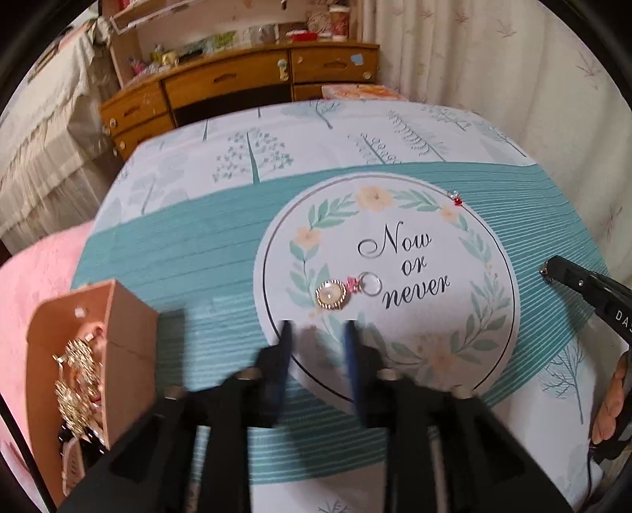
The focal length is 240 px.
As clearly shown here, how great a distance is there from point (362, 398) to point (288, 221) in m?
0.142

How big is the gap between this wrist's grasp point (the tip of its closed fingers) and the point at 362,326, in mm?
30

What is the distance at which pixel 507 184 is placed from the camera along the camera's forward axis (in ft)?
0.716

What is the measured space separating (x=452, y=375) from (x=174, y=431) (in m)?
0.142

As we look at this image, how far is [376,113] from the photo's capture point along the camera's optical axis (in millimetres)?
300

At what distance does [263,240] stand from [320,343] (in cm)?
8.7

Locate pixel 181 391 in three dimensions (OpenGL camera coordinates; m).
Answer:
(-0.045, -0.042, -0.065)

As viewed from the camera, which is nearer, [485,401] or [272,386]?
[272,386]

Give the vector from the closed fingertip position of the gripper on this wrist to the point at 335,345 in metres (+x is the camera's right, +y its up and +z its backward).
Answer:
(0.012, -0.009, -0.004)

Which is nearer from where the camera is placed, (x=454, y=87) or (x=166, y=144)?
(x=166, y=144)

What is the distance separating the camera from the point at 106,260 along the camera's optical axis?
0.574 feet

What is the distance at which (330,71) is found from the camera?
70.2cm

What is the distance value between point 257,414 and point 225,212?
0.169 metres

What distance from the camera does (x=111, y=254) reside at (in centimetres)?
17.8

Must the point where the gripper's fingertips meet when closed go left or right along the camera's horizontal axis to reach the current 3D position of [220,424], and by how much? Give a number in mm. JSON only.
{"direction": "left", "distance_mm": 26}

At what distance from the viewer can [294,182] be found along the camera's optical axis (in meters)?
0.211

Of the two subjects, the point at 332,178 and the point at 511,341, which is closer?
the point at 511,341

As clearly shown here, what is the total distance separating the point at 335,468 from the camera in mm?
96

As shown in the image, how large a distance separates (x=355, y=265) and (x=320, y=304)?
3.7 centimetres

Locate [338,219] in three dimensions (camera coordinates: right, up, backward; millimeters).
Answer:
(18, 37, -185)

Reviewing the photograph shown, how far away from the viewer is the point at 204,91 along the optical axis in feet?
2.236

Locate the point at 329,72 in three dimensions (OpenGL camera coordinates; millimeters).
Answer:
(55, 748, -706)

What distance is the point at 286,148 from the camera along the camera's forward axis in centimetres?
24.5

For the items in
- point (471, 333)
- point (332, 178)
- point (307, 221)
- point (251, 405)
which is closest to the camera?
point (251, 405)

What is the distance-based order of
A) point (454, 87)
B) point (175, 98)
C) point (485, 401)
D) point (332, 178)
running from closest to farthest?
1. point (485, 401)
2. point (332, 178)
3. point (454, 87)
4. point (175, 98)

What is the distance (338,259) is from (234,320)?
0.261ft

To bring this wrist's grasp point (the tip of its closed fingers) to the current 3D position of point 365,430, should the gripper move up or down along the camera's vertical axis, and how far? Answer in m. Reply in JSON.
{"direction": "down", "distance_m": 0.052}
